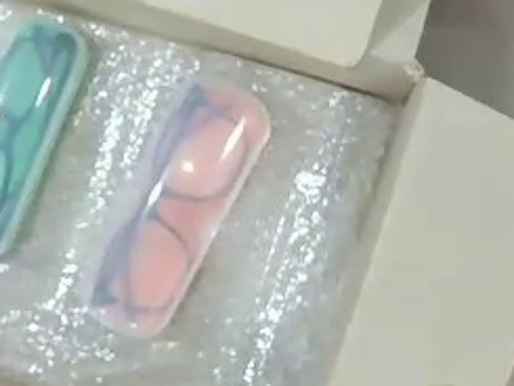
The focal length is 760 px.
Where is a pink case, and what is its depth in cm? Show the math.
Location: (183, 202)
Edges: (116, 324), (240, 90)
Span in the image = sqrt((240 - 116)^2 + (324 - 90)^2) = 265 px
Physical span ≈ 16.8 cm
Distance = focal length * physical span / span in the image = 760 * 16.8 / 265 = 48.2 cm
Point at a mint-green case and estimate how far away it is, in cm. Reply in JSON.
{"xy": [11, 135], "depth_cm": 49.0}
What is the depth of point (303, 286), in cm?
46.0
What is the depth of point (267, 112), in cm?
46.4
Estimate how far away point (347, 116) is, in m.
0.455
